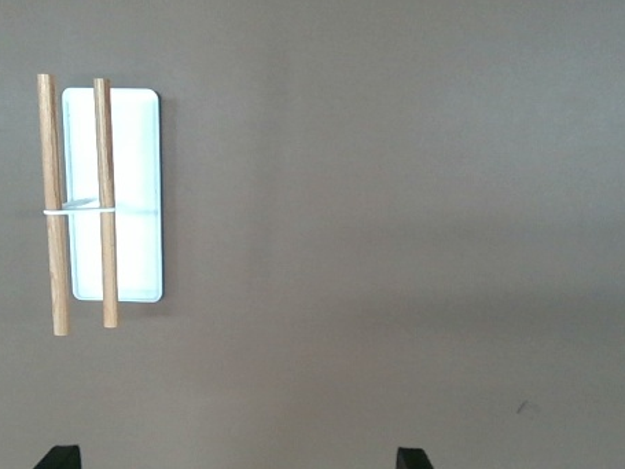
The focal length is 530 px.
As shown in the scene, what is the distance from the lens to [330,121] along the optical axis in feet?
1.987

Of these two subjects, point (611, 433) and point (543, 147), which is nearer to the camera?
point (543, 147)

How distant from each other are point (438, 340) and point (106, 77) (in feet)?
1.599

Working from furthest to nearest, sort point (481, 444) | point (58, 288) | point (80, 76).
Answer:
point (481, 444), point (80, 76), point (58, 288)

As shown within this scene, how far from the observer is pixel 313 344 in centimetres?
63.8

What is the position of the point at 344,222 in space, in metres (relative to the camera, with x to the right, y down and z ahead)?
(0.035, -0.013, 0.621)

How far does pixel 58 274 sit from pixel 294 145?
0.285m

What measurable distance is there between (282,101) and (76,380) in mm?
417

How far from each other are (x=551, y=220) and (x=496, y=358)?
17.4 cm

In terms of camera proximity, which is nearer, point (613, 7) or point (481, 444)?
point (613, 7)

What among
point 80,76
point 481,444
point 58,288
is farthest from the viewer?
point 481,444

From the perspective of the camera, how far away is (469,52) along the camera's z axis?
1.987 feet

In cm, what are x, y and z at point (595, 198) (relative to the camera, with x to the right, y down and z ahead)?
(32.2, -4.0, 63.5)

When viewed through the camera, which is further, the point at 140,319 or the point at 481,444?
the point at 481,444

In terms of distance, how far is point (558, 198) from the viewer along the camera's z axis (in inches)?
24.91

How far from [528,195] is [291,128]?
0.280 m

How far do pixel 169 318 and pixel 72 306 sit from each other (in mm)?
118

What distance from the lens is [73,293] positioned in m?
0.604

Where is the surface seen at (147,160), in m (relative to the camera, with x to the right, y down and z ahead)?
(-0.185, -0.083, 0.593)

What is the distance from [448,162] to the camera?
620 millimetres

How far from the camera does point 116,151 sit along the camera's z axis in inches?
23.19

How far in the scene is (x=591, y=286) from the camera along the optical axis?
0.649 m

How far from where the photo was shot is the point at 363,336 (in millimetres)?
641
